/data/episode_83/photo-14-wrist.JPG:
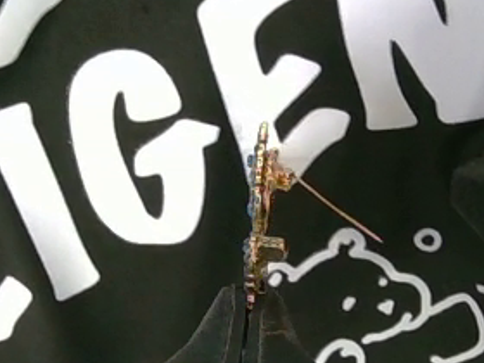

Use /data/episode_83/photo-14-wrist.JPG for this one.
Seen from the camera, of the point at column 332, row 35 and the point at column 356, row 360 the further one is the point at column 356, row 360.
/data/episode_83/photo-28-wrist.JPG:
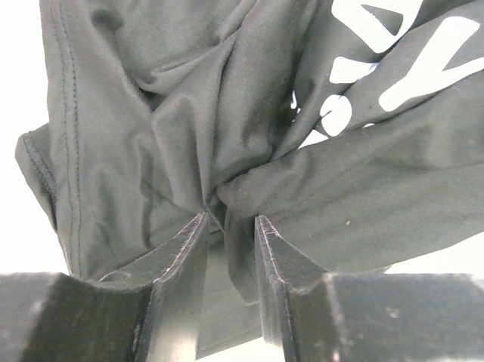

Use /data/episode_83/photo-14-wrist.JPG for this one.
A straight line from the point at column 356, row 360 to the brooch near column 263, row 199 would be 0.060 m long.
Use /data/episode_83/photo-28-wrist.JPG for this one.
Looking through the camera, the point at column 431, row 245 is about 0.175 m away.
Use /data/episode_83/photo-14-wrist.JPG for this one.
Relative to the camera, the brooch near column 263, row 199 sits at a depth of 0.141 m.
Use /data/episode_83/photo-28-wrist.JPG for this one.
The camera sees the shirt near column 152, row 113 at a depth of 0.166 m.
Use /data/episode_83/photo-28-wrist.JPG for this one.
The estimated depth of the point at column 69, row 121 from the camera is 0.176 m.
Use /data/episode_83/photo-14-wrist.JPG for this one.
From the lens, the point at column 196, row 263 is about 0.165 m away.
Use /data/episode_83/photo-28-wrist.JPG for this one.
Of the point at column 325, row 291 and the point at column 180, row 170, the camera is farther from the point at column 180, row 170.
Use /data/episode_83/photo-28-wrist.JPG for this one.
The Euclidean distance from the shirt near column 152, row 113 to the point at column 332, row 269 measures 0.142 m.
